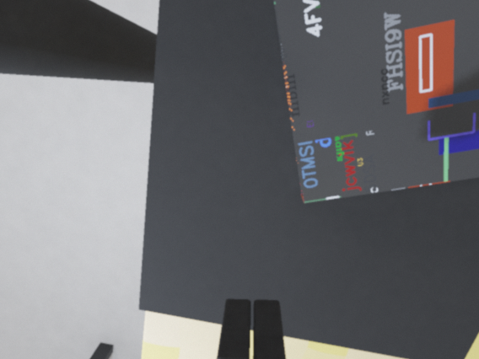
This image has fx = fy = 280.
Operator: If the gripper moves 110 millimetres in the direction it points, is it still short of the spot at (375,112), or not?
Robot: nope
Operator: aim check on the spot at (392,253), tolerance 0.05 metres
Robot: nope
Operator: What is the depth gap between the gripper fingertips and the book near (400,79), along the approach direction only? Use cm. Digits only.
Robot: 7.8
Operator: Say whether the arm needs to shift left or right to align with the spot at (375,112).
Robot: right
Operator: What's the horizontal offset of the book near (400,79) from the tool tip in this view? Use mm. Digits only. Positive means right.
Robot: 79
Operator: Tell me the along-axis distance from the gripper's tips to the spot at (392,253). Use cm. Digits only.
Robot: 9.1
